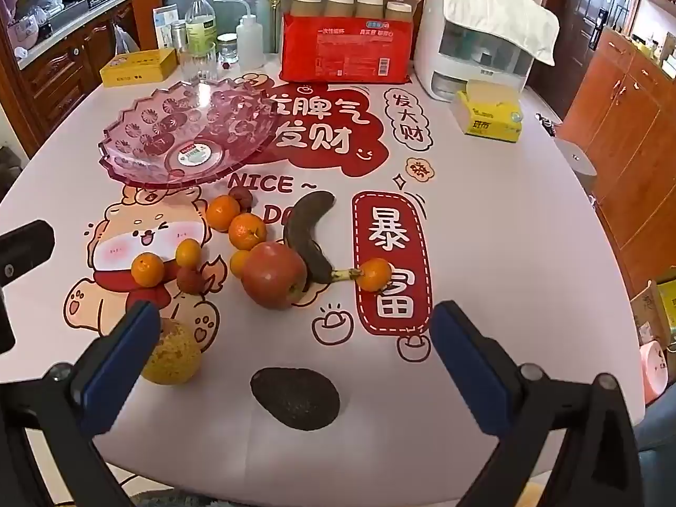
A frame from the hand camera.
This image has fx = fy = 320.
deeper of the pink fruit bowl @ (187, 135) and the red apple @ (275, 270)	the pink fruit bowl
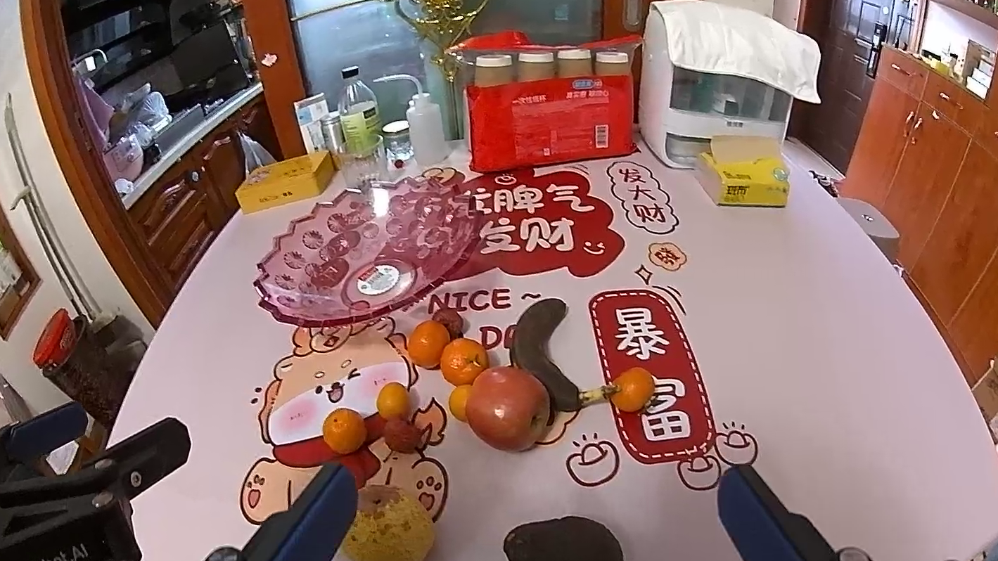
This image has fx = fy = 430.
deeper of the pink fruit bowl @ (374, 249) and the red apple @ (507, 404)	the pink fruit bowl
